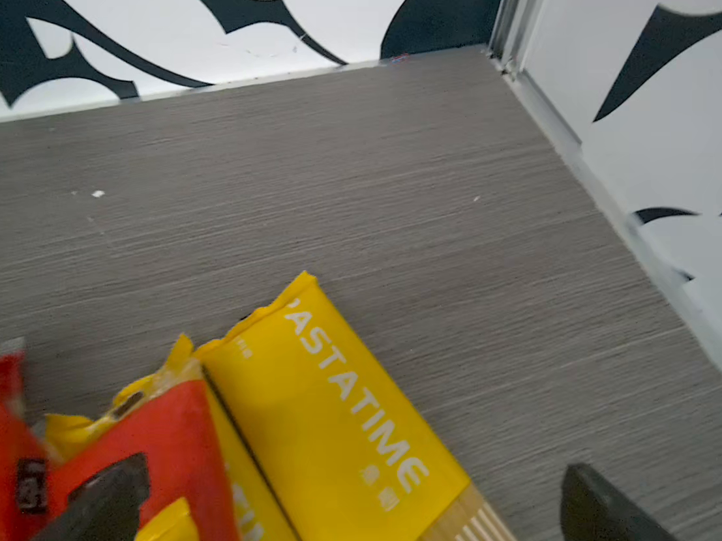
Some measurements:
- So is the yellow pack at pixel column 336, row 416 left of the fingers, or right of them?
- I'd say left.
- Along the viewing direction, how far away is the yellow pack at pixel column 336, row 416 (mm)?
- Its depth is about 235 millimeters.
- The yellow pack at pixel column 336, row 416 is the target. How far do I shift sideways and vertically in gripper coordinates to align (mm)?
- Go 13 millimeters to the left and 98 millimeters down.
